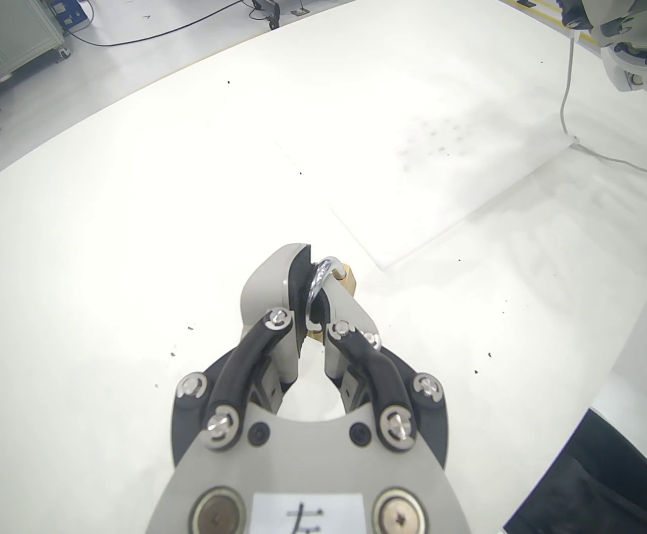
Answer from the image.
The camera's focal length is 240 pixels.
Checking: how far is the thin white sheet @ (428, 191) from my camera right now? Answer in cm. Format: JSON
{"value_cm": 24.3}
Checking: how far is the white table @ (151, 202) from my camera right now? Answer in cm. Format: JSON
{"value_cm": 24.8}
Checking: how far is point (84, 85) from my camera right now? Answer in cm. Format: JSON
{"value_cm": 162.1}
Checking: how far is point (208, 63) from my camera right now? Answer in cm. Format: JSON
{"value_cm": 33.4}
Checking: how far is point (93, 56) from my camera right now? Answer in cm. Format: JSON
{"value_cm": 179.0}
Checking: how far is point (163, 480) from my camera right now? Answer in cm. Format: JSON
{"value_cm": 16.5}
